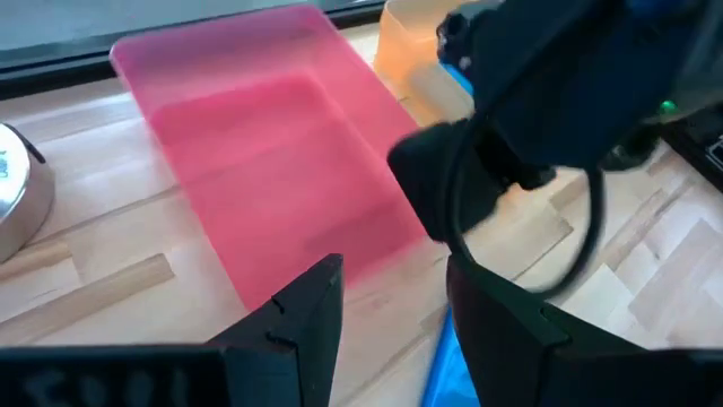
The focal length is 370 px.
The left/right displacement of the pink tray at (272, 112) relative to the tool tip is 10.6 cm left.
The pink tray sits 37.8 cm from the camera.
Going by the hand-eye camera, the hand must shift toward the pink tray up.
